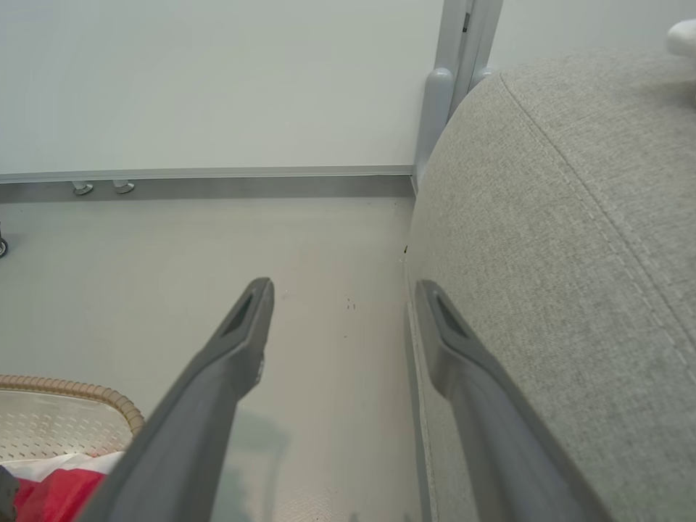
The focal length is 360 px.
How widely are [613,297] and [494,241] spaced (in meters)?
0.07

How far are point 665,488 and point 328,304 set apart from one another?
1.368 feet

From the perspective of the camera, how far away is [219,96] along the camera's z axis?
0.51 metres

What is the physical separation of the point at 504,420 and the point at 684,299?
86mm

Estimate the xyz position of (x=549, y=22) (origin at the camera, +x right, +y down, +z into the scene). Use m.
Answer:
(0.259, -0.308, 0.455)

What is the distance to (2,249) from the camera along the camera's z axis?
1.790ft

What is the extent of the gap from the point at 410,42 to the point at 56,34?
47.5cm

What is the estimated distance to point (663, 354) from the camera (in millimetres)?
106

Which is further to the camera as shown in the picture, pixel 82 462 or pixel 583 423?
pixel 82 462

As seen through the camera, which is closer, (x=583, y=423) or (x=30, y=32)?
(x=583, y=423)

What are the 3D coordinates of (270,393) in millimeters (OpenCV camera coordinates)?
(-88, 153, 405)

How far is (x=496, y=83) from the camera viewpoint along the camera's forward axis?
253 millimetres

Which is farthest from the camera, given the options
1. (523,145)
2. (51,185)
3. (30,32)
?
(51,185)

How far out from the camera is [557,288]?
141 mm

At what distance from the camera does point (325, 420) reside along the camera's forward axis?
38.6 cm

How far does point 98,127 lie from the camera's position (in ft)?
1.75

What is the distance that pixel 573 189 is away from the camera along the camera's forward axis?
157mm

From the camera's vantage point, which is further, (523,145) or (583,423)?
(523,145)

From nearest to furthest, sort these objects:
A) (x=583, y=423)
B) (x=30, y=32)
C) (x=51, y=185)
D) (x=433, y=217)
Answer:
(x=583, y=423)
(x=433, y=217)
(x=30, y=32)
(x=51, y=185)

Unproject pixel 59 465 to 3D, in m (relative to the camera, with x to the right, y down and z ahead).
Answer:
(-0.252, 0.179, 0.289)

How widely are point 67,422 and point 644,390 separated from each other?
1.216ft

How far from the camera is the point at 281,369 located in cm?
42.6

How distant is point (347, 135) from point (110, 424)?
0.48 meters
